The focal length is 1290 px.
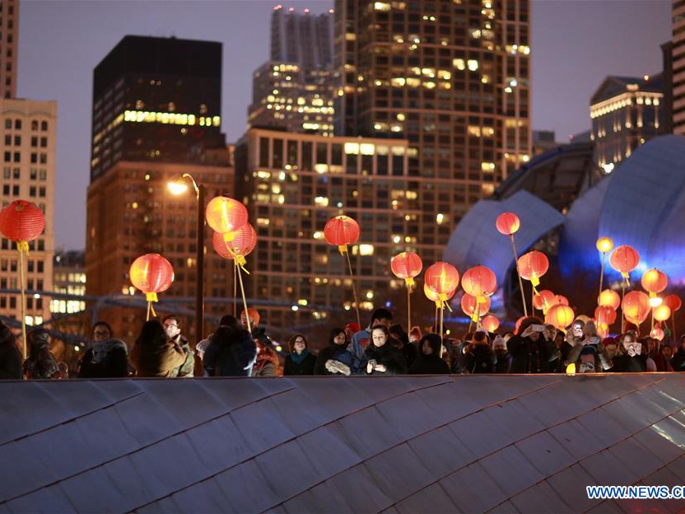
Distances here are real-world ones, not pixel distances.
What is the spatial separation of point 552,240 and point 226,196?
6029 cm

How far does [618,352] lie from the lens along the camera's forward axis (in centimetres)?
1582

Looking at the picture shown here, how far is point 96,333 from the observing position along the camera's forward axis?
11.6 m

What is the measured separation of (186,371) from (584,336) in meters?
4.82

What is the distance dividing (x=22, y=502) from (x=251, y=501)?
1773 mm

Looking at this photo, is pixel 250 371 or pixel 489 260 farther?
pixel 489 260

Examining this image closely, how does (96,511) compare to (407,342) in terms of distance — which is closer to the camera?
(96,511)

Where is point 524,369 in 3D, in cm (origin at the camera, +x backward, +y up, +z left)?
(-1419, -123, -199)

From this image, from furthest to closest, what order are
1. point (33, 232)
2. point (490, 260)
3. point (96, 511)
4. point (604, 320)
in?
point (490, 260), point (604, 320), point (33, 232), point (96, 511)

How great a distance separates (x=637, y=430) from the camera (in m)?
12.8

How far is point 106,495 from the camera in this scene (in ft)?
32.3

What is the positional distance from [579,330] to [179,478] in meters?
6.11

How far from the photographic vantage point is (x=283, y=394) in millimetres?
10845

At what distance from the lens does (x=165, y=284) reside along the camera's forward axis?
20914 mm

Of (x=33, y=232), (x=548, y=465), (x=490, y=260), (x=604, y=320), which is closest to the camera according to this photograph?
(x=548, y=465)

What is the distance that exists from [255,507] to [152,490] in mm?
839

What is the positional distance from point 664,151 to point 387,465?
51.8m

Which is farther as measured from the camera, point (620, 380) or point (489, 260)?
point (489, 260)

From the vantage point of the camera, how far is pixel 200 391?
34.6 feet

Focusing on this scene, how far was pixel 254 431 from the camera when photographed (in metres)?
10.6

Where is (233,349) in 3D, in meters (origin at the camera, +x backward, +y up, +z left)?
(-11.67, -0.83, 0.98)

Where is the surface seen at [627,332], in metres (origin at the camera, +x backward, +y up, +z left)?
(-16.21, -0.94, -3.57)

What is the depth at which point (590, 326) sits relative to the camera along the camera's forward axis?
14727 millimetres
